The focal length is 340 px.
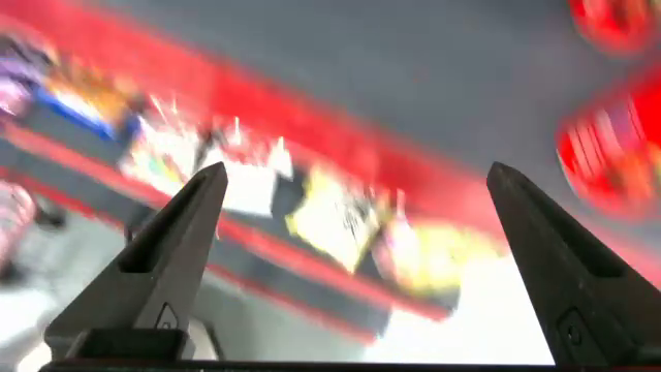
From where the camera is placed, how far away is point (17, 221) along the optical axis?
92.0cm

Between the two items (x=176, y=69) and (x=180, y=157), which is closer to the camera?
(x=176, y=69)

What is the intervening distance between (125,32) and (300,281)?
0.85m

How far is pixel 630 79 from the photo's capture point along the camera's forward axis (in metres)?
0.26

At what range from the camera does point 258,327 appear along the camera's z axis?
101.2 centimetres

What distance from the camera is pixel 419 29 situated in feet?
0.81

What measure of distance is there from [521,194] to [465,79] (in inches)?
6.06

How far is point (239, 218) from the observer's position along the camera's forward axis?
598mm

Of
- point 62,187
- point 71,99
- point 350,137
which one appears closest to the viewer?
point 350,137

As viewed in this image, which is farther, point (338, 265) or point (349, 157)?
point (338, 265)

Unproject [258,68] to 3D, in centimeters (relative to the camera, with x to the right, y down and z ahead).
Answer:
(-4.4, -7.3, 20.4)

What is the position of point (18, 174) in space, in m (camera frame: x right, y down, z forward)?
(-0.864, -0.045, 0.923)

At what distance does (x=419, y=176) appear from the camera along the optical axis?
205 millimetres

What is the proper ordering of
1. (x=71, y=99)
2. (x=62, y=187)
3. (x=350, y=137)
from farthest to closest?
(x=62, y=187), (x=71, y=99), (x=350, y=137)

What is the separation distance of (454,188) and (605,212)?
9.4 centimetres

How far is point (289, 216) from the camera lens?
2.000ft

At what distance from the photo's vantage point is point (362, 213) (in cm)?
61.6

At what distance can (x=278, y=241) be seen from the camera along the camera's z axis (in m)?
0.60

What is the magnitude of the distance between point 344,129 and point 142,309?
0.15m

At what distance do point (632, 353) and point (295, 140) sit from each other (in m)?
0.18

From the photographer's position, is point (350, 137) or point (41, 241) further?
point (41, 241)

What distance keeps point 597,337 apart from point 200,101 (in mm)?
219

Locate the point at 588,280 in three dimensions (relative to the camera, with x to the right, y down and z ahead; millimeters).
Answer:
(57, 20, 76)
